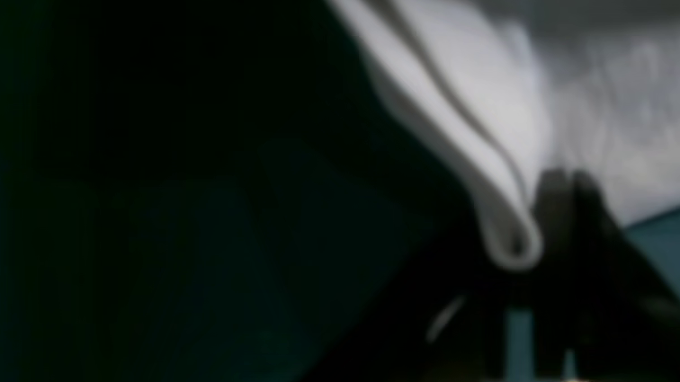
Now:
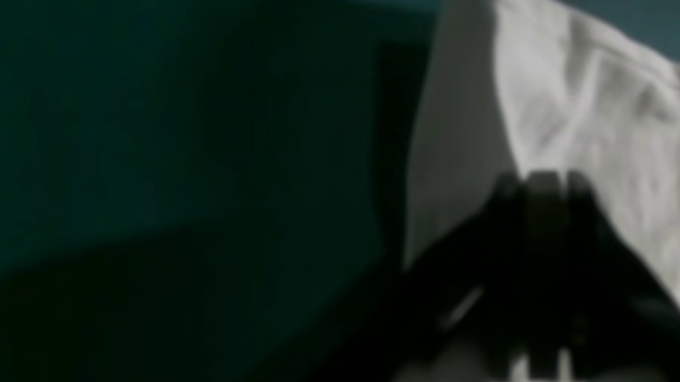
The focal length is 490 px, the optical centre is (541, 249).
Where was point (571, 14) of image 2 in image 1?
out of view
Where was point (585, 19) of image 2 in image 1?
out of view
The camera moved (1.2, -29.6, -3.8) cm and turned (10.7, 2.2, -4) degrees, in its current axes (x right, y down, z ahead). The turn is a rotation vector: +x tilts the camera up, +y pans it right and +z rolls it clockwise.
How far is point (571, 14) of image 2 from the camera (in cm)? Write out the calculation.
Match in image 1: out of view, so can't triangulate
Estimated depth ≈ 12.8 cm
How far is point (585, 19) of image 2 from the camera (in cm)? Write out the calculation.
Match in image 1: out of view, so can't triangulate
Estimated depth ≈ 13.0 cm
